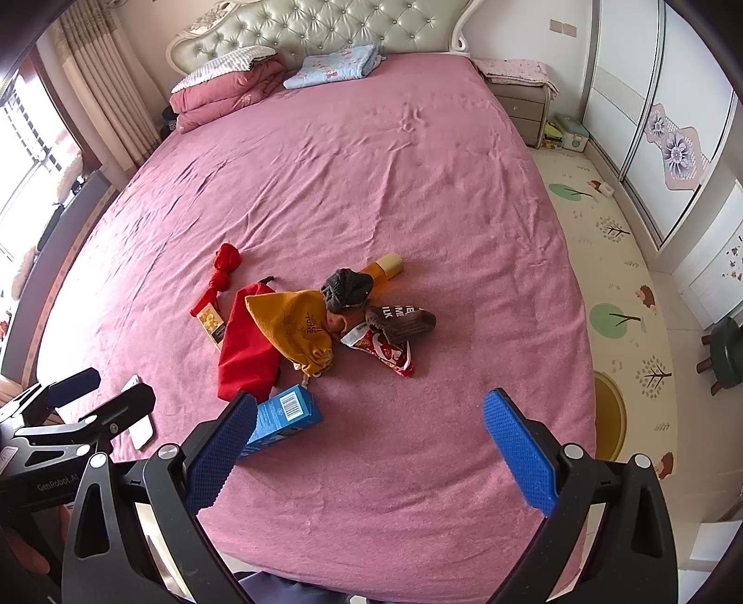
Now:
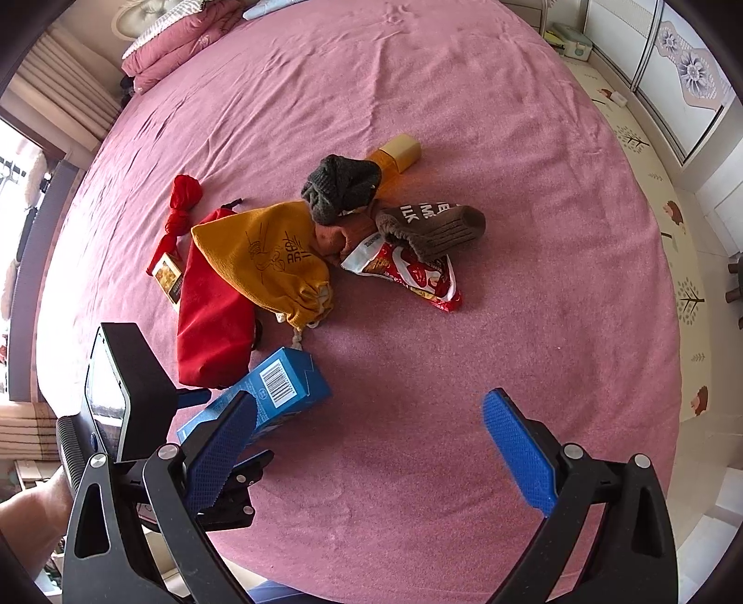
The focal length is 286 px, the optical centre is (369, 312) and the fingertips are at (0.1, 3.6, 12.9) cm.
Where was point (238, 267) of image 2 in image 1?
[275, 330]
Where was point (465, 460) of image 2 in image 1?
[406, 472]
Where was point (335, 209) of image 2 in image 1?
[341, 304]
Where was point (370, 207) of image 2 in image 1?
[363, 304]
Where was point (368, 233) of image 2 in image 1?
[359, 322]
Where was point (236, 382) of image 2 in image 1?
[259, 404]
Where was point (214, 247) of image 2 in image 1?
[261, 314]
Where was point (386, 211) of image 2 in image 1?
[372, 309]
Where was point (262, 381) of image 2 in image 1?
[280, 403]
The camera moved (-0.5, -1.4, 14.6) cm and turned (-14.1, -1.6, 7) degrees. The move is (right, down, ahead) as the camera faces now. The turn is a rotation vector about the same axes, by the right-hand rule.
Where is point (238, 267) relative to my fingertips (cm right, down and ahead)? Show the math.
Match in image 1: (275, 330)
Lens distortion: too large to triangulate
Depth ~ 22.0 cm
Right of the camera ~ -11.1 cm
Down from the camera ~ -3.8 cm
Offset = (right, down, depth) - fingertips = (-11.1, -3.8, 22.0) - (0.1, 3.6, 12.9) = (-11.2, -7.4, 9.1) cm
Between the fingers? no
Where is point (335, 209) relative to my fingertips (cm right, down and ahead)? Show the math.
Match in image 1: (341, 304)
Lens distortion: too large to triangulate
Depth ~ 22.8 cm
Right of the camera ~ -2.9 cm
Down from the camera ~ -8.7 cm
Offset = (right, down, depth) - fingertips = (-2.9, -8.7, 22.8) - (0.1, 3.6, 12.9) = (-3.0, -12.3, 9.9) cm
Between the fingers? no
